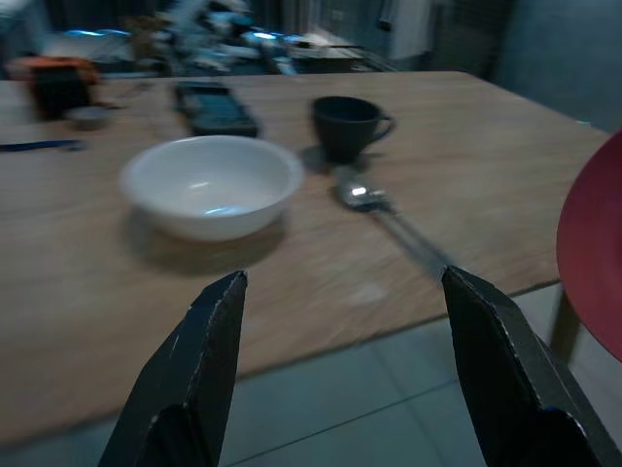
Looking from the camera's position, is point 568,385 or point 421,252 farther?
point 421,252

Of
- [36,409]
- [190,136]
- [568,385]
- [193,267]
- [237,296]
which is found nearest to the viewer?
[568,385]

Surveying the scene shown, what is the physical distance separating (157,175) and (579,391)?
1.217 ft

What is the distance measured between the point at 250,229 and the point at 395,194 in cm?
18.0

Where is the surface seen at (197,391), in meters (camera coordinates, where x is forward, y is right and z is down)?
(0.068, -0.020, 0.027)

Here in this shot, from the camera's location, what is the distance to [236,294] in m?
0.101

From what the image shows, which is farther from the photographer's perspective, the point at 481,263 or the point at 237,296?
the point at 481,263

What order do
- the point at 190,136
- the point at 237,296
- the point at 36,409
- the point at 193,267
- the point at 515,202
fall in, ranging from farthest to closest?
the point at 190,136 > the point at 515,202 > the point at 193,267 > the point at 36,409 > the point at 237,296

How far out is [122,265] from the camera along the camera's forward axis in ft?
1.029

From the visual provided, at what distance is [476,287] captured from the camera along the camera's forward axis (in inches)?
3.61

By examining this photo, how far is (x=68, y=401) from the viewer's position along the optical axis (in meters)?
0.221

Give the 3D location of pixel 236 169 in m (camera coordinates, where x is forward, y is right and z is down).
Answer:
(0.407, -0.081, -0.063)

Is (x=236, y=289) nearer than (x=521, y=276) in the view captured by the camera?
Yes

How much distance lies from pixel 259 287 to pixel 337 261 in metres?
0.072

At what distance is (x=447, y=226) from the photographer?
401 millimetres

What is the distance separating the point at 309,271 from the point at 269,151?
13.6 cm

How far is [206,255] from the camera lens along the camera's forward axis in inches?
13.02

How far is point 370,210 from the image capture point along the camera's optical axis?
41.0 centimetres

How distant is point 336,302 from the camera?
303 mm

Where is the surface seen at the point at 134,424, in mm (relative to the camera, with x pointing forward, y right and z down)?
(61, -28, 29)

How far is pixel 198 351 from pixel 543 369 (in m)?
0.061

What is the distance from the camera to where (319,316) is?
0.946ft

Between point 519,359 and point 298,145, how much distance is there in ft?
1.608
